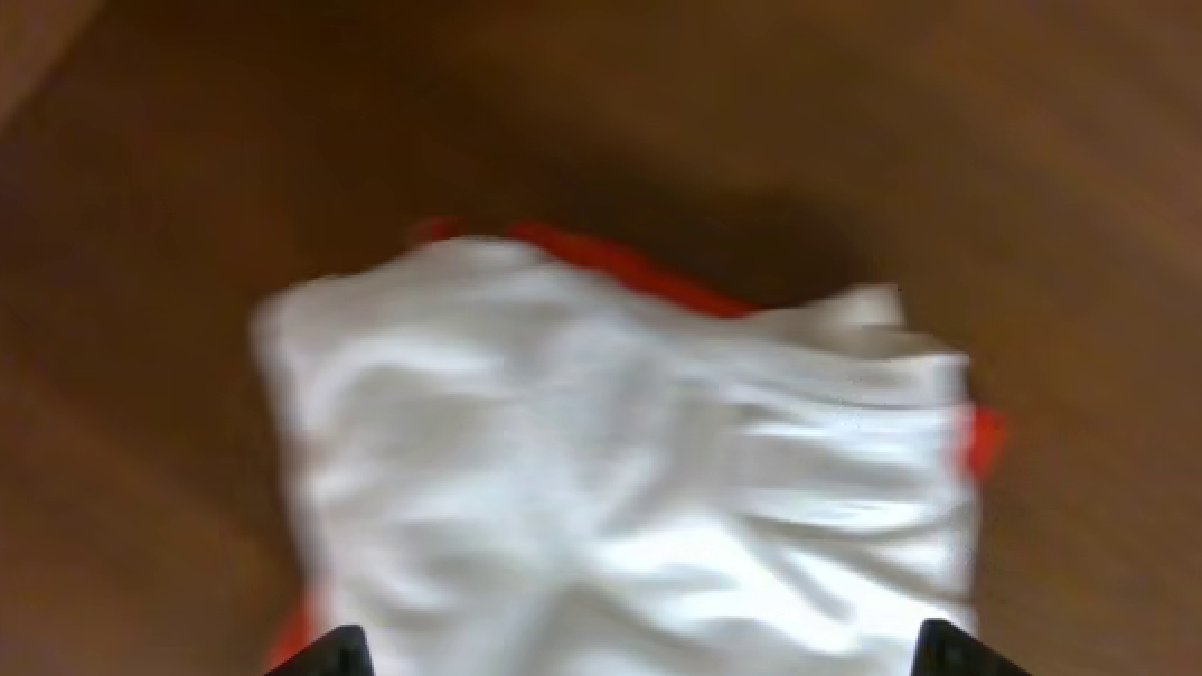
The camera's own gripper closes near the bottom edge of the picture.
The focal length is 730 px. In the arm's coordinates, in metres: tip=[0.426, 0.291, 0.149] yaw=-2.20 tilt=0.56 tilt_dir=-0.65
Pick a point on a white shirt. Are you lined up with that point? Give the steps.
White shirt: pixel (627, 515)
Going straight down, the gripper lands at: (639, 570)
Error right in the image ≈ -0.003 m
Error up in the image ≈ 0.014 m
Image right, in the arm's axes = (cos(yaw), sin(yaw)) = (cos(-2.20), sin(-2.20)) = (-0.589, -0.808)
Image up, in the arm's axes = (-sin(yaw), cos(yaw)) = (0.808, -0.589)
Move = error right · image right + error up · image up = -0.003 · (-0.589, -0.808) + 0.014 · (0.808, -0.589) = (0.013, -0.006) m
New position = tip + move = (0.426, 0.291) + (0.013, -0.006) = (0.439, 0.285) m
Distance to move = √(0.013² + (-0.006)²) = 0.014 m
Lined up (within 0.02 m)? 0.014 < 0.02, so yes
